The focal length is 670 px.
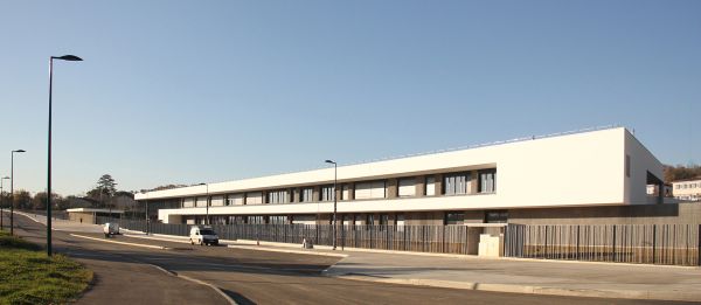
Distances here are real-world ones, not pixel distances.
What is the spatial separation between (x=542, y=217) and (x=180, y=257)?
82.0 ft

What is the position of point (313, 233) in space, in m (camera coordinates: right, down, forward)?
(-3.80, 8.32, 69.00)

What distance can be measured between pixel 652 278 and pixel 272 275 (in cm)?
1459

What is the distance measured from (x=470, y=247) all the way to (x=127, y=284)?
107 ft

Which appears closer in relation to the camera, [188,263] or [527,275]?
[527,275]

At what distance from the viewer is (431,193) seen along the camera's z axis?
5859 cm

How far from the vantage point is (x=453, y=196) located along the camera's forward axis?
2127 inches

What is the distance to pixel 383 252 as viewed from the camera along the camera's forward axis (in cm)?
5331

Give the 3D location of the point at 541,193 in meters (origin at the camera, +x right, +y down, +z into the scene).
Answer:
(13.08, 2.80, 45.78)

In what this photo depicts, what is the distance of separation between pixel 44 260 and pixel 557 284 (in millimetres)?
19364

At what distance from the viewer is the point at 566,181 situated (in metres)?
44.0

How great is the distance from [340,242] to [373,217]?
445 centimetres

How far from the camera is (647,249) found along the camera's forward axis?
37031 mm

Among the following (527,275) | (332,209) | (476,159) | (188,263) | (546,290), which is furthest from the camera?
(332,209)

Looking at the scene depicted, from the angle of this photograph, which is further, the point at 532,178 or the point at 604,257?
the point at 532,178

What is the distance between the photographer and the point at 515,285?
70.6 feet

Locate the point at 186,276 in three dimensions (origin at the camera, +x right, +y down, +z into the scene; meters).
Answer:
(-6.21, 4.68, 25.28)

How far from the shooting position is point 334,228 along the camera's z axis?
60719 millimetres

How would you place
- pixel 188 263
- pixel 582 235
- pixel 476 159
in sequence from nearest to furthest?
pixel 188 263 < pixel 582 235 < pixel 476 159

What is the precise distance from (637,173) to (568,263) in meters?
10.5

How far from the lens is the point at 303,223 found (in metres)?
76.5

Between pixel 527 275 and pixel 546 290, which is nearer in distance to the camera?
pixel 546 290

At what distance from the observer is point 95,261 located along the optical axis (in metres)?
33.5
